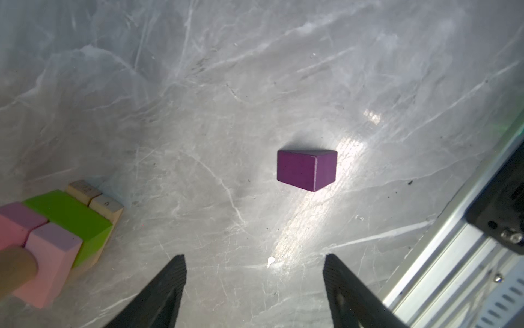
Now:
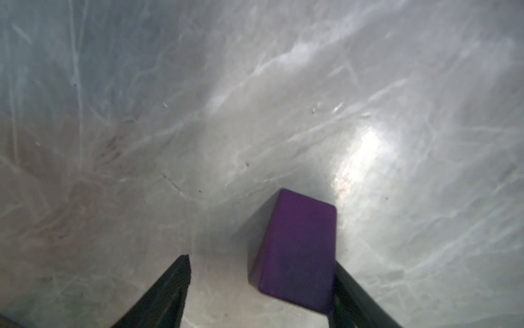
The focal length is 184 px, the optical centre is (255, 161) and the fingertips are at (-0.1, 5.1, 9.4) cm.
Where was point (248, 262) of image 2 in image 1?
[267, 144]
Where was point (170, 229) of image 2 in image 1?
[224, 119]
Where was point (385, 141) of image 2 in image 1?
[344, 77]
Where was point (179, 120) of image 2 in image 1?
[242, 53]
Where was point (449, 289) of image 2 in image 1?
[372, 164]
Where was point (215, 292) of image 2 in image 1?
[244, 164]
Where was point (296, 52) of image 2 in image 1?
[306, 27]
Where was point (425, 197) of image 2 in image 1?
[361, 109]
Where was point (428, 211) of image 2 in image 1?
[363, 117]
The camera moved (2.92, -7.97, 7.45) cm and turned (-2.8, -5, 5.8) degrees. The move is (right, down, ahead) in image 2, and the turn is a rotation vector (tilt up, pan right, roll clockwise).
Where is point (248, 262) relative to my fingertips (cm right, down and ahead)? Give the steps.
Same point in image 1: (267, 144)
Lens distortion: small
Without the rotation = (267, 144) rotated by (2.8, 5, -5.8) degrees = (281, 133)
Parallax in y = 133 − 262 = -129 px
Pixels from centre = 133 − 161 = -28 px
Depth = (focal length × move down − pixels from centre × move ahead) ÷ parallax = (184 × (-7.97) − (-28) × 7.45) ÷ (-129) = (-1466.48 − (-208.6)) ÷ (-129) = -1257.88 ÷ (-129) = 9.8 cm
Right of the camera ≈ -0.4 cm
Down from the camera ≈ 5.0 cm
From the fingertips = (right, down, depth) − fingertips = (-0.4, 5.0, 9.8) − (-0.1, 5.1, 9.4) = (-0.3, -0.1, 0.4) cm
Between the fingers? yes
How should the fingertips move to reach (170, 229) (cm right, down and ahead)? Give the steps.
Same point in image 1: (224, 119)
Lens distortion: small
Without the rotation = (224, 119) rotated by (2.8, 5, -5.8) degrees = (235, 113)
Parallax in y = 113 − 229 = -116 px
Pixels from centre = 113 − 161 = -48 px
Depth = (focal length × move down − pixels from centre × move ahead) ÷ parallax = (184 × (-7.97) − (-48) × 7.45) ÷ (-116) = (-1466.48 − (-357.6)) ÷ (-116) = -1108.88 ÷ (-116) = 9.6 cm
Right of the camera ≈ -4.4 cm
Down from the camera ≈ 3.3 cm
From the fingertips = (right, down, depth) − fingertips = (-4.4, 3.3, 9.6) − (-0.1, 5.1, 9.4) = (-4.3, -1.8, 0.2) cm
Between the fingers? maybe
